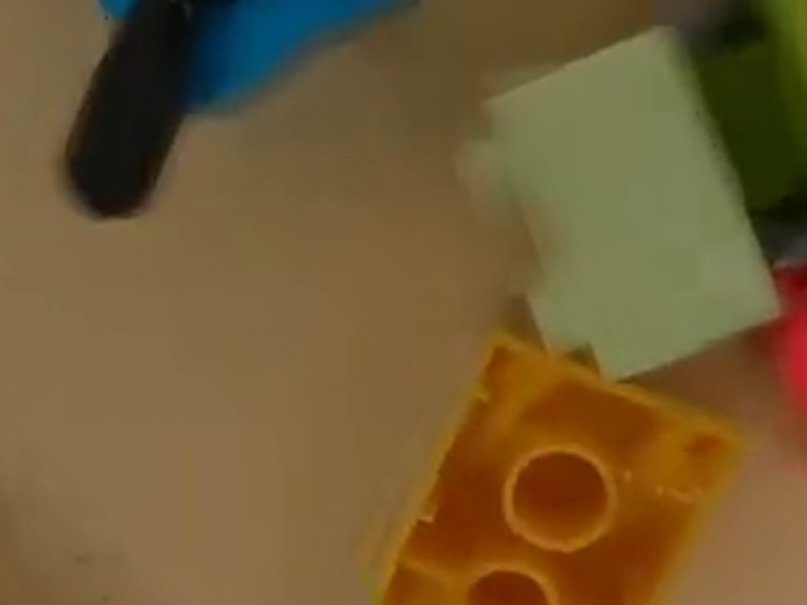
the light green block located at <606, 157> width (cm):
2.2
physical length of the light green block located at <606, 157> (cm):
3.4
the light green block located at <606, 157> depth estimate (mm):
117
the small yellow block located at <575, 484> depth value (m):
0.135
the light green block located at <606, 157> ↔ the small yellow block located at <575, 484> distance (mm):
41
